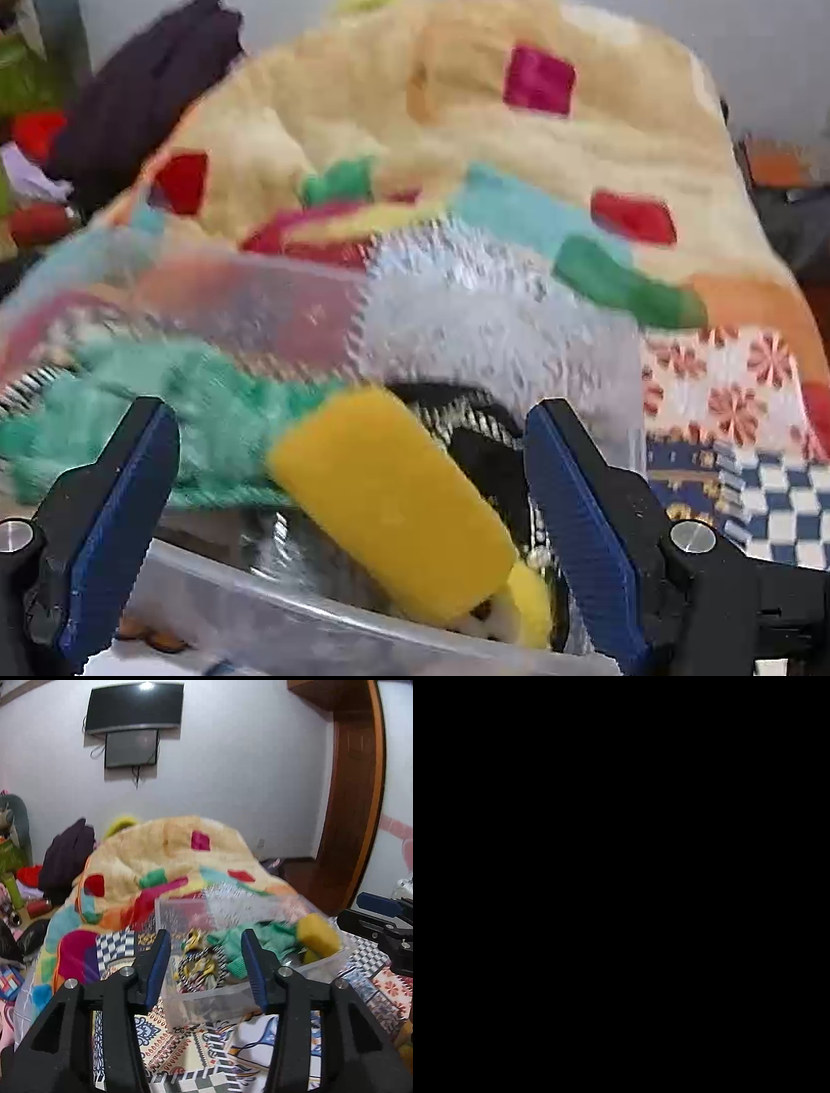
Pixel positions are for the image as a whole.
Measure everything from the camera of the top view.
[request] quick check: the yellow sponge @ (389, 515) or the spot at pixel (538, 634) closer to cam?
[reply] The yellow sponge @ (389, 515).
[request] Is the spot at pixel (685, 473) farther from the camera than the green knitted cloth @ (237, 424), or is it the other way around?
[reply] The spot at pixel (685, 473).
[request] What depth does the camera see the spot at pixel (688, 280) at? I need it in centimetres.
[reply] 48.7 centimetres.
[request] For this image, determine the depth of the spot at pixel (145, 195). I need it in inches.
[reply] 28.0 inches.
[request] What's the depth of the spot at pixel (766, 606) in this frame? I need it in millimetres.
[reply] 72 millimetres.
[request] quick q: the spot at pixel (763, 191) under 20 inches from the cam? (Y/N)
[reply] N.
